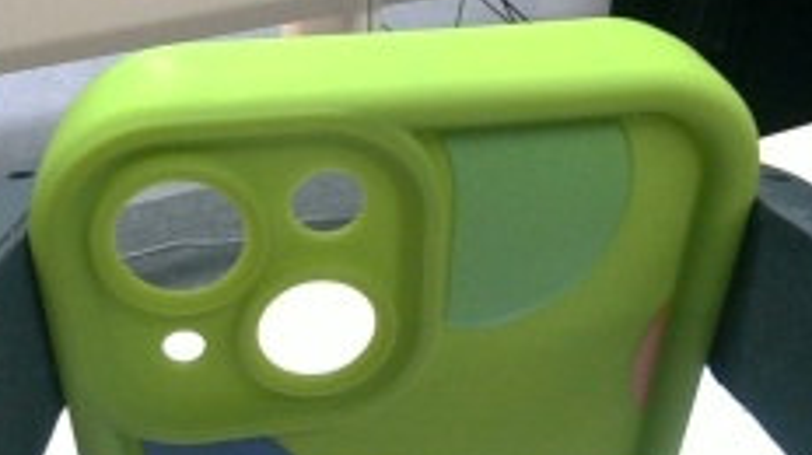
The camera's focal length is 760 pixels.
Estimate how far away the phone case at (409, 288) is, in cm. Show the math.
Physical size ≈ 7.3 cm
Opposite edges: (43, 288), (722, 288)
Apparent size = 722 - 43 = 679 px
Depth = focal length × physical size / apparent size = 760 × 7.3 / 679 = 8.2 cm
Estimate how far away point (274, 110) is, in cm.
7.1
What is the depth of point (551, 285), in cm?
8.2
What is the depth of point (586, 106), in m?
0.07
